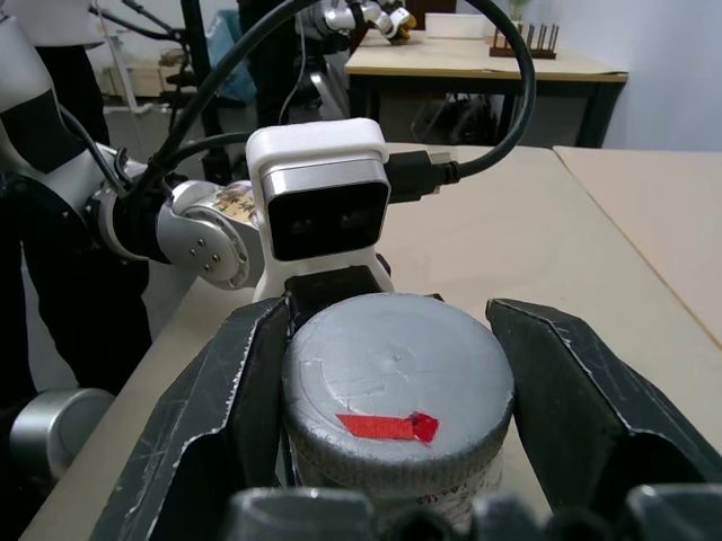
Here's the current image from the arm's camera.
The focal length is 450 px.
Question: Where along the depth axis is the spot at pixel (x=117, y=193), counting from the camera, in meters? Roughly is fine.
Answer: 0.27

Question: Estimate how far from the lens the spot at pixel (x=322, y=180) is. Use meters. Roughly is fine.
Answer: 0.13

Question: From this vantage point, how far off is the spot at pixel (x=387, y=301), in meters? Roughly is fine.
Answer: 0.10

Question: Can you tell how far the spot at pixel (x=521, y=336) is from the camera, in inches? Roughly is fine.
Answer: 3

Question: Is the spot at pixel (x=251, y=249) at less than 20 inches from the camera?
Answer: Yes.

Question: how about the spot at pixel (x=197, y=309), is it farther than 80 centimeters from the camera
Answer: No.

